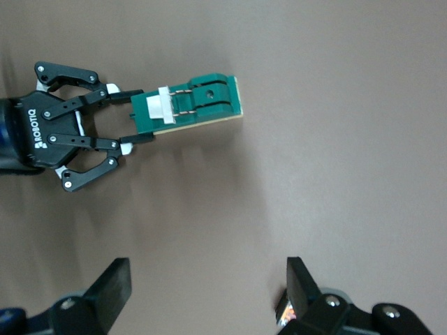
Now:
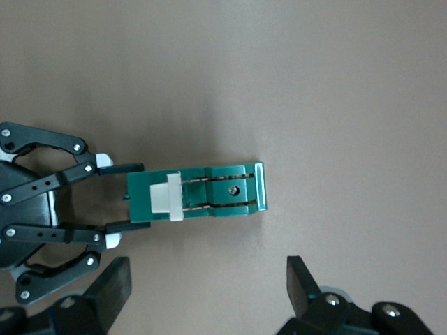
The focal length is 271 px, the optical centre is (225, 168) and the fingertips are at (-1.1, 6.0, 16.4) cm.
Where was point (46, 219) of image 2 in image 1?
[76, 131]
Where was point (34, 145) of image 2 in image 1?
[61, 80]
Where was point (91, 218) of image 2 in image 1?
[110, 135]
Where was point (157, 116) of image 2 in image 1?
[151, 56]
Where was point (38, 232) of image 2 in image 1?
[71, 138]
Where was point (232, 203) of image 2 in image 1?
[209, 103]
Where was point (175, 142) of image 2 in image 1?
[167, 72]
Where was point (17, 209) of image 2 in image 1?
[55, 123]
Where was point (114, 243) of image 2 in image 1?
[128, 151]
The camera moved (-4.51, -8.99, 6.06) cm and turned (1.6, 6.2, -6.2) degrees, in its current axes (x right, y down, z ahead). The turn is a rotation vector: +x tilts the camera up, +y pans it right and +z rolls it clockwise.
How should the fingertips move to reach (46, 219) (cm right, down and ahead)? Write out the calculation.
In image 1: (76, 131)
Lens distortion: small
Corrected for the turn = (76, 131) rotated by (-1.6, -6.2, 6.2) degrees = (41, 118)
Parallax in y = 118 − 219 = -101 px
Pixels from centre = 118 − 168 = -50 px
Depth = (focal length × move down − pixels from centre × move ahead) / parallax = (271 × (-8.99) − (-50) × 6.06) / (-101) = (-2436.29 − (-303)) / (-101) = -2133.29 / (-101) = 21.1 cm
Right of the camera ≈ -14.1 cm
Down from the camera ≈ 4.0 cm
From the fingertips = (right, down, depth) − fingertips = (-14.1, 4.0, 21.1) − (-1.1, 6.0, 16.4) = (-13.0, -2.0, 4.7) cm
Between the fingers? no
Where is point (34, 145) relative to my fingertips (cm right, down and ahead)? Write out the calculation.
In image 1: (61, 80)
Lens distortion: small
Corrected for the turn = (61, 80) rotated by (-1.6, -6.2, 6.2) degrees = (31, 62)
Parallax in y = 62 − 145 = -83 px
Pixels from centre = 62 − 168 = -106 px
Depth = (focal length × move down − pixels from centre × move ahead) / parallax = (271 × (-8.99) − (-106) × 6.06) / (-83) = (-2436.29 − (-642.36)) / (-83) = -1793.93 / (-83) = 21.6 cm
Right of the camera ≈ -15.4 cm
Down from the camera ≈ -1.9 cm
From the fingertips = (right, down, depth) − fingertips = (-15.4, -1.9, 21.6) − (-1.1, 6.0, 16.4) = (-14.3, -7.9, 5.2) cm
Between the fingers? no
